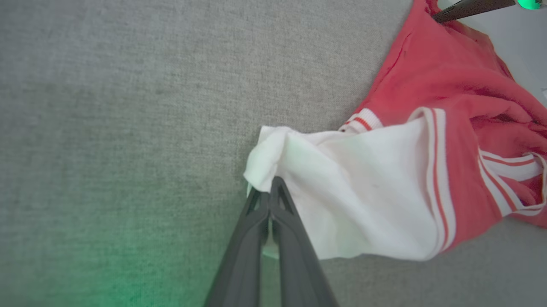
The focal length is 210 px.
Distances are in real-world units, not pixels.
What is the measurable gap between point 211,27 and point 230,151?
0.082m

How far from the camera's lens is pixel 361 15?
180 millimetres

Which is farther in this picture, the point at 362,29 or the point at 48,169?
the point at 362,29

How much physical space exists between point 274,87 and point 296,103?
0.017 meters

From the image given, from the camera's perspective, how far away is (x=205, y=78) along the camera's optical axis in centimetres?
12.1

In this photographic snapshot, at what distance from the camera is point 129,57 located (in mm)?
112

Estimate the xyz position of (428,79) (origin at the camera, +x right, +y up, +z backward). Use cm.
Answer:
(13.6, 6.0, -17.9)

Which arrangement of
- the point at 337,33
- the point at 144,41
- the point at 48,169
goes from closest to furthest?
the point at 48,169 → the point at 144,41 → the point at 337,33

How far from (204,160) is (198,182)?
1.1cm

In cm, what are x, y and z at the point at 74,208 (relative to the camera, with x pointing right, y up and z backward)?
(-8.7, -2.7, -9.0)

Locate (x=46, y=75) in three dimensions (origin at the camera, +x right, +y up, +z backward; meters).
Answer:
(-0.112, 0.036, -0.099)

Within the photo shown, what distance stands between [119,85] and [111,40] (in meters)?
0.029

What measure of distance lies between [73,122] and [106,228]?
53 mm

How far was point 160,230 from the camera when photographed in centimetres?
9.7

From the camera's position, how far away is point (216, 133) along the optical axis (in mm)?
114

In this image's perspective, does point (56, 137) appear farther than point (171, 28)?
No

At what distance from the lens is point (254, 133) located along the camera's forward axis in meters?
0.120

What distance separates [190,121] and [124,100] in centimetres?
3.4

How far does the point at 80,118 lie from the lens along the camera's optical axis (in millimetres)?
98

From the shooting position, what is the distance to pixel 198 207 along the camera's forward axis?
10.3 cm

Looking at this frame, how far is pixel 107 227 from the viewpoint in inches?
3.60

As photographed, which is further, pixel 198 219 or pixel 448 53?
pixel 448 53

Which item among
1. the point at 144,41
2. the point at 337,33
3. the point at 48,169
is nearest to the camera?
the point at 48,169
